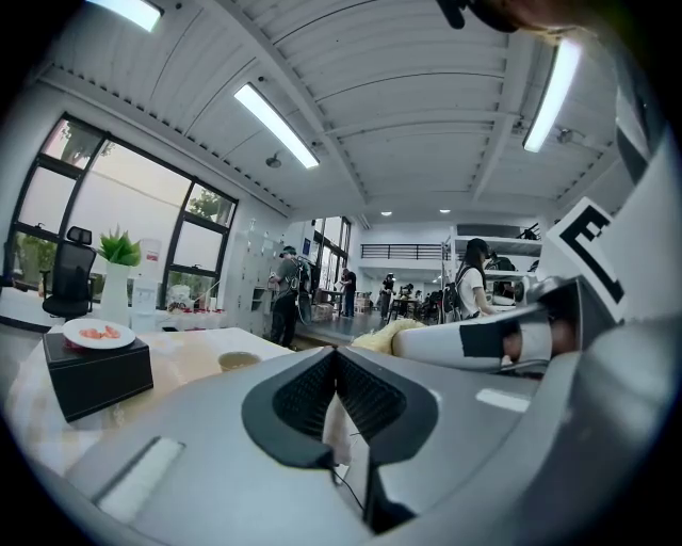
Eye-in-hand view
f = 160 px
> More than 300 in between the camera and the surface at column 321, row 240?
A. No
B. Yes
A.
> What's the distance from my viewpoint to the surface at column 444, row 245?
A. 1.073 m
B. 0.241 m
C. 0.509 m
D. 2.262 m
D.
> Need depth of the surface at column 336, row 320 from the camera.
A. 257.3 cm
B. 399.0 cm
B.
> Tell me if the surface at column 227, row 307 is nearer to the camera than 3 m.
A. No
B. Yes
B.
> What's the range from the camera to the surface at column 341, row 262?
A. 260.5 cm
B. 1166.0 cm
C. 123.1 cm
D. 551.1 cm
D.
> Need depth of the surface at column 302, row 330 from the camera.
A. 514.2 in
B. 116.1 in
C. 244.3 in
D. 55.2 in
B.
